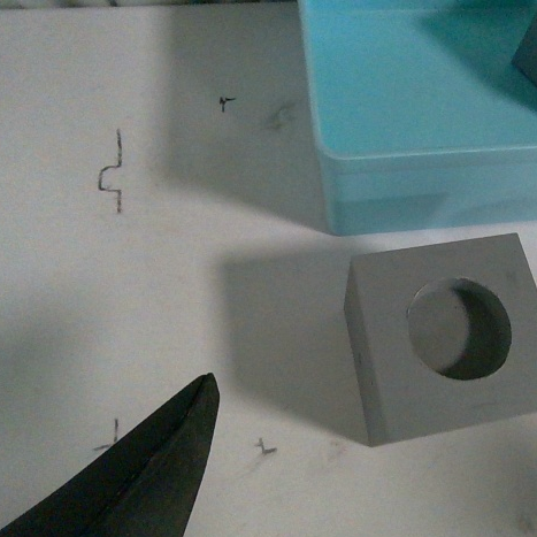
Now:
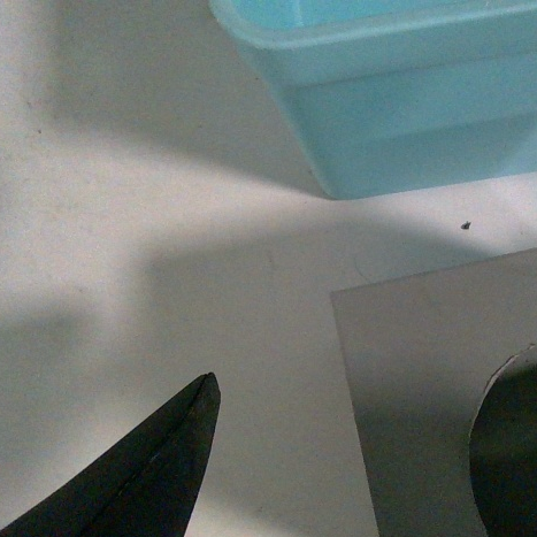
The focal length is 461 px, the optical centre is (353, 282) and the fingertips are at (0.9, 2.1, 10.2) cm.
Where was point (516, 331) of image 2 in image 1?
[427, 275]
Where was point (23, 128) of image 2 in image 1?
[146, 182]
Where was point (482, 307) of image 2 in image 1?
[414, 265]
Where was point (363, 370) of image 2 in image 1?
[364, 287]
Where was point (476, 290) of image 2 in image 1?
[412, 258]
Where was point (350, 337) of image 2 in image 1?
[358, 274]
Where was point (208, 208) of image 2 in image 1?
[260, 235]
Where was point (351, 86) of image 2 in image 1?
[362, 176]
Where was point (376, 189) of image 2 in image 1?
[360, 230]
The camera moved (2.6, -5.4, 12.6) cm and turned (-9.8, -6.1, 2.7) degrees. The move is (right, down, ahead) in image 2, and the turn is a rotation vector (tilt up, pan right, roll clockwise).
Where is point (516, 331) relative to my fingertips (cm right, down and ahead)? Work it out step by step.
Match in image 1: (427, 275)
Lens distortion: small
Without the rotation = (427, 275) rotated by (9.8, 6.1, -2.7) degrees = (478, 189)
Shift in y = 189 - 331 = -142 px
Pixels from centre = 189 - 282 = -93 px
Depth = (focal length * move down - pixels from centre * move ahead) / shift = (461 * (-5.4) - (-93) * 12.6) / (-142) = (-2489.4 - (-1171.8)) / (-142) = -1317.6 / (-142) = 9.3 cm
Right of the camera = (x - centre x) * depth / focal length = (516 - 353) * 9.3 / 461 = 3.3 cm
Down from the camera = (y - centre y) * depth / focal length = (331 - 282) * 9.3 / 461 = 1.0 cm
Offset = (right, down, depth) - fingertips = (3.3, 1.0, 9.3) - (0.9, 2.1, 10.2) = (2.4, -1.1, -0.9) cm
Is that point where the fingertips would close? maybe
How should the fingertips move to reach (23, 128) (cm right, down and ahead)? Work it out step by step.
Match in image 1: (146, 182)
Lens distortion: small
Without the rotation = (146, 182) rotated by (9.8, 6.1, -2.7) degrees = (187, 111)
Shift in x = 187 - 23 = 164 px
Pixels from centre = 187 - 353 = -166 px
Depth = (focal length * move right - pixels from centre * move ahead) / shift = (461 * 2.6 - (-166) * 12.6) / 164 = (1198.6 - (-2091.6)) / 164 = 3290.2 / 164 = 20.1 cm
Right of the camera ≈ -14.6 cm
Down from the camera ≈ -6.8 cm
Offset = (right, down, depth) - fingertips = (-14.6, -6.8, 20.1) - (0.9, 2.1, 10.2) = (-15.5, -8.9, 9.9) cm
Is that point where the fingertips would close? no
